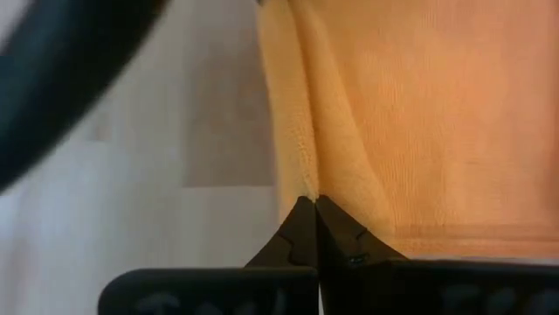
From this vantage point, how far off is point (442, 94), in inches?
Around 5.7 inches.
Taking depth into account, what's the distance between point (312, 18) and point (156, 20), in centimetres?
Around 8.8 centimetres.
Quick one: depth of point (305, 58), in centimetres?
Around 14.7 centimetres.
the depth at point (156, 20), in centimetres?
Around 16.0 centimetres.
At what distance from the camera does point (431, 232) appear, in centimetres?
Around 13.3 centimetres.
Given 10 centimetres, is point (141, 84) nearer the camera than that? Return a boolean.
False
